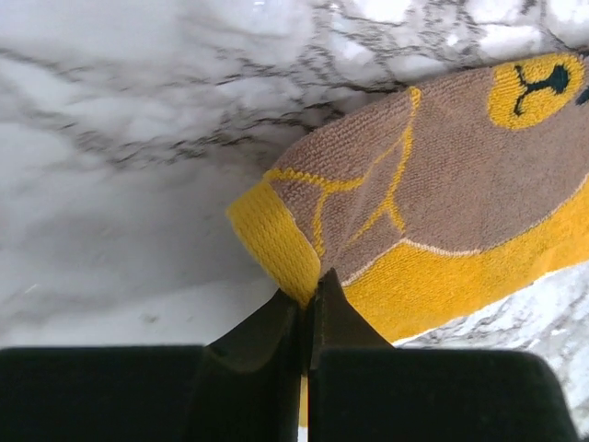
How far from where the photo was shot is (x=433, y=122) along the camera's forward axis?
0.144 metres

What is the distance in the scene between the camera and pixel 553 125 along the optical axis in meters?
0.167

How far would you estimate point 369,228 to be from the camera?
5.99 inches

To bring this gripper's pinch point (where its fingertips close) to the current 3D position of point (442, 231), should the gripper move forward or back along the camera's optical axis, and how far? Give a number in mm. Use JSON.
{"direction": "forward", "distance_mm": 21}

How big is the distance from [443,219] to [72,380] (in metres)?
0.158

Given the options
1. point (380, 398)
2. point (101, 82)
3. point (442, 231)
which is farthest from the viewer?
point (442, 231)

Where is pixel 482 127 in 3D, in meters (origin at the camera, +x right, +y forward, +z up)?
(0.075, 0.153, 0.037)

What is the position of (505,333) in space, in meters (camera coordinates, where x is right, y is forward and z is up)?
(0.136, 0.244, -0.073)

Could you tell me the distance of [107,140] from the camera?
12.0cm

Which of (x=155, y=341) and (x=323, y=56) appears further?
(x=155, y=341)

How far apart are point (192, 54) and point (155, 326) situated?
97 mm

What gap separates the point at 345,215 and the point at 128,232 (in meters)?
0.072

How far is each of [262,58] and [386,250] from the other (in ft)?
0.286

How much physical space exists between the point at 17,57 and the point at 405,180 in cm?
12.2

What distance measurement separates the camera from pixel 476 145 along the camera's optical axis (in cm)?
15.6

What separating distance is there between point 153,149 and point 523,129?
5.72 inches

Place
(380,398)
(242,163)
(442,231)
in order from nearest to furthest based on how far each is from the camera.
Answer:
1. (380,398)
2. (242,163)
3. (442,231)

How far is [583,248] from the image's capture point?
21.9 centimetres

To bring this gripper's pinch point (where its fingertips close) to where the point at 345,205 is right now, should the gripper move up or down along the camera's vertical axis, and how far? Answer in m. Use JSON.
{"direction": "up", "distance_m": 0.026}

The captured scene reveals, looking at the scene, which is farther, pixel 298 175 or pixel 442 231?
pixel 442 231

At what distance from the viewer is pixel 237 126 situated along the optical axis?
13.0cm

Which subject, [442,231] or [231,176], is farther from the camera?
[442,231]

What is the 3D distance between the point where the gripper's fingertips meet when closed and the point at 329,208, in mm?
30

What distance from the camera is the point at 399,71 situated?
0.140 meters

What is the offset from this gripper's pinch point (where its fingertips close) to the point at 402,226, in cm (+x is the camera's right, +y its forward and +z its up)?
(3.8, 1.1, 1.8)

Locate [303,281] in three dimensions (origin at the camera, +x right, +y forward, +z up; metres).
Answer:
(0.003, 0.117, -0.018)

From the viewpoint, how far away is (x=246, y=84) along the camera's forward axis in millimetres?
125
